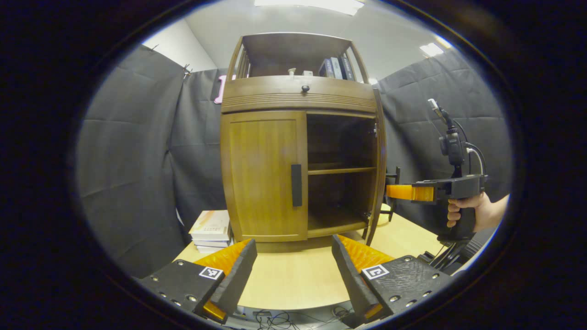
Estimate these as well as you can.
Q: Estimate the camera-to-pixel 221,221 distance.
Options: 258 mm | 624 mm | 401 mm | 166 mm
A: 624 mm
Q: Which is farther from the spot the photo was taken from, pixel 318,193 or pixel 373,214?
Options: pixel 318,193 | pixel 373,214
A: pixel 318,193
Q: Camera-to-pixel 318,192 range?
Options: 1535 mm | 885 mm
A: 885 mm
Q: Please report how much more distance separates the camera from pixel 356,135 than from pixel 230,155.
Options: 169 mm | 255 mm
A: 255 mm
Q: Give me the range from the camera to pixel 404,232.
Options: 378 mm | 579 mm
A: 579 mm
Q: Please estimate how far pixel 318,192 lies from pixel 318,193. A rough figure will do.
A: 7 mm
